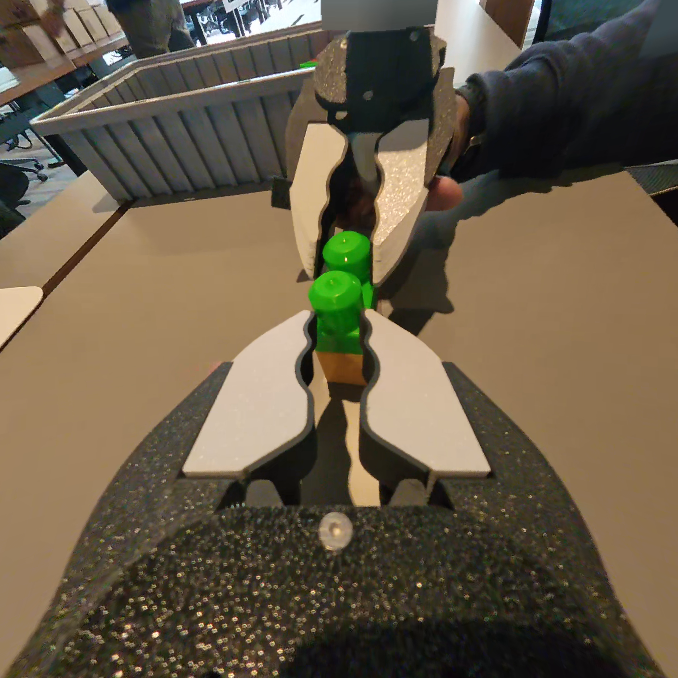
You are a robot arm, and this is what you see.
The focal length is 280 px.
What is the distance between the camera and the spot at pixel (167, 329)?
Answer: It's 24.8 centimeters away.
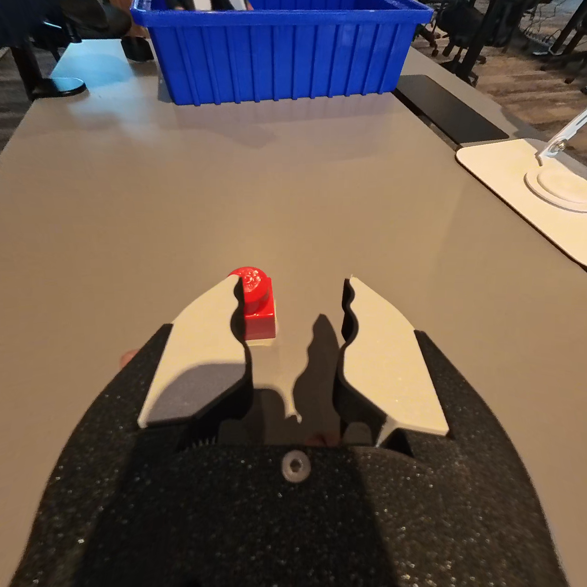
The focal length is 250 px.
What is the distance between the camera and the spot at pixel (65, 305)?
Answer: It's 19.8 centimeters away.
